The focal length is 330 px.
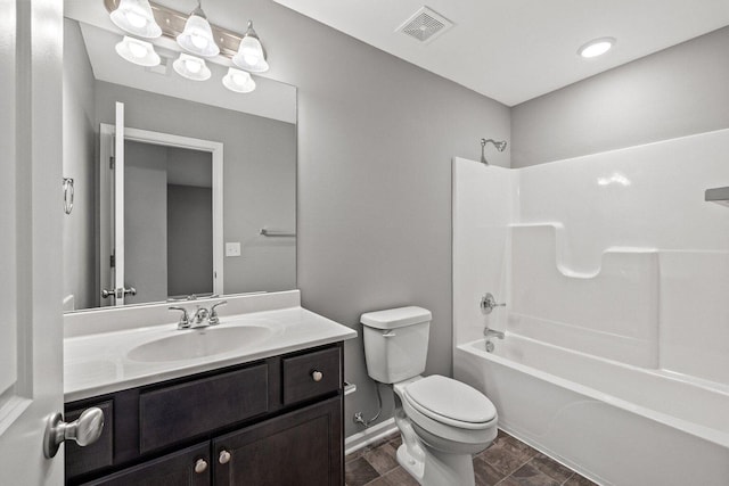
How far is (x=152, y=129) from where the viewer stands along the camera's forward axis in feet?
4.57

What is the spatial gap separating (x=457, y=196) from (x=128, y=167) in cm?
198

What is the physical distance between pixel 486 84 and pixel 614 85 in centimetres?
84

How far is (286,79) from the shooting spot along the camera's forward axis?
1.71m

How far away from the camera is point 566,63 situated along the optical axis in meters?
2.21

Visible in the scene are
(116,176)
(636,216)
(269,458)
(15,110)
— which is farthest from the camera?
(636,216)

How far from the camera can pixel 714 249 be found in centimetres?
183

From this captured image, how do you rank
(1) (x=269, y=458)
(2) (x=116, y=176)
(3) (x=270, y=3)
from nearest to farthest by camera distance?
(1) (x=269, y=458) → (2) (x=116, y=176) → (3) (x=270, y=3)

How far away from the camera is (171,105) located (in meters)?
1.43

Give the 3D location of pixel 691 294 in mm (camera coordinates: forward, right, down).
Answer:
(1894, 1900, 297)

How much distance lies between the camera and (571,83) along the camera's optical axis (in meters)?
2.48

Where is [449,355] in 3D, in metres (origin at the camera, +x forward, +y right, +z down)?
(2.41, 0.63, 0.83)

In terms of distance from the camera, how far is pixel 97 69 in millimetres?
1290

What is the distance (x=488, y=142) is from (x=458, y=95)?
1.55 ft

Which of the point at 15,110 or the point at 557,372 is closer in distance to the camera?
the point at 15,110

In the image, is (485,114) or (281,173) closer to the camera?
(281,173)

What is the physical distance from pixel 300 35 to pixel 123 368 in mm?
1710

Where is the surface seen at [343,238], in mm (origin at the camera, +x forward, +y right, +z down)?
(1893, -122, -26)

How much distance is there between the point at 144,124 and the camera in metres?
1.37

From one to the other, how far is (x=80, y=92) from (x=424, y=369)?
2142 millimetres

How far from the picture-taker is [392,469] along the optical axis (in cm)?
179

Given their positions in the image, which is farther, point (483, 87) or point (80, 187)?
point (483, 87)

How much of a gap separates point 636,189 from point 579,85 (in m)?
0.91
